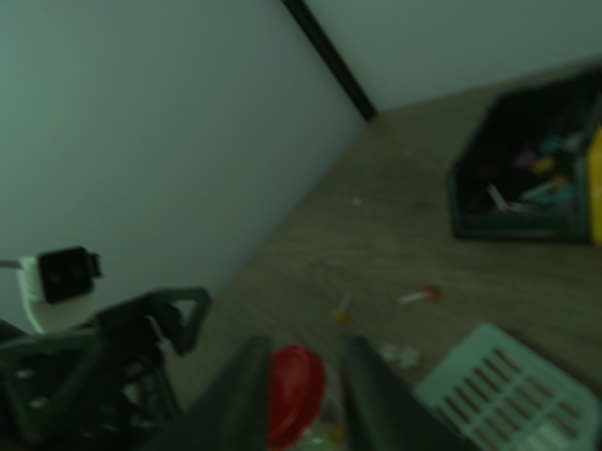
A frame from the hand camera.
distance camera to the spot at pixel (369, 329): 403 mm.
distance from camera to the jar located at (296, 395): 224 mm.
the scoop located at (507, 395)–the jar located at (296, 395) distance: 162 mm.
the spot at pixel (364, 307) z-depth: 432 mm.
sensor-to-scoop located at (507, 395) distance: 268 mm.
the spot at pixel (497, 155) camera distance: 408 mm.
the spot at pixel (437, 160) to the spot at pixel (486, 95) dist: 156 mm.
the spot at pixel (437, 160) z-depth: 555 mm.
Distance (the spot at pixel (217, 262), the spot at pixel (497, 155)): 562 mm.
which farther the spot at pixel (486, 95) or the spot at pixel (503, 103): The spot at pixel (486, 95).
